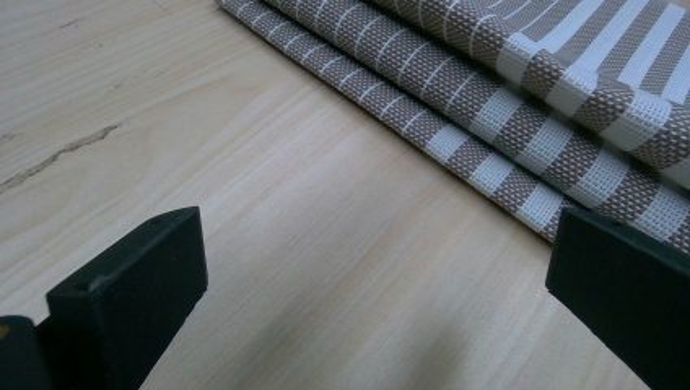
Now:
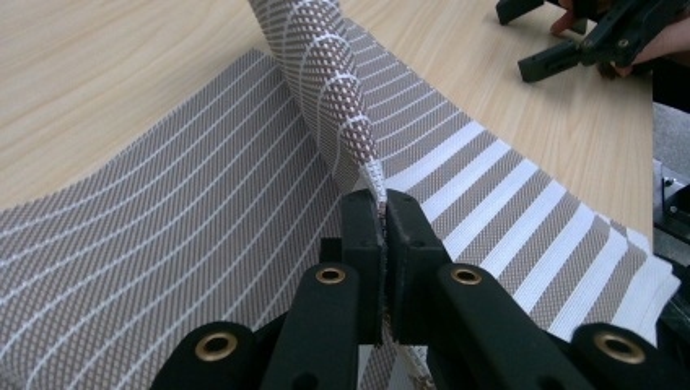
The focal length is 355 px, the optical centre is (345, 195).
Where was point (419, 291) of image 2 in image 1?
on the gripper
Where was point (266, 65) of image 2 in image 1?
out of view
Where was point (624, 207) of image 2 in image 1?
out of view
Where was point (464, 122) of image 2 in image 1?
out of view
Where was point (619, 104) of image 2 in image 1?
out of view
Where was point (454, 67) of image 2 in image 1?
out of view
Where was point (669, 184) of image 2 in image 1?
out of view
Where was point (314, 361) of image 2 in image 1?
on the gripper
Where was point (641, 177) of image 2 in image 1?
out of view
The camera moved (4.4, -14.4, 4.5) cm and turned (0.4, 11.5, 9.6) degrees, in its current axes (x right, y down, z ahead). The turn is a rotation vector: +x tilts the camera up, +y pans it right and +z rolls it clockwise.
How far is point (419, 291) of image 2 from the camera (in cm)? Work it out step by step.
Match in image 1: it moves with the camera, so can't triangulate
Depth by eye: about 8.0 cm
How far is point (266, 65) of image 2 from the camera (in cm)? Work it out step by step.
Match in image 1: out of view, so can't triangulate
Depth by eye: about 25.8 cm
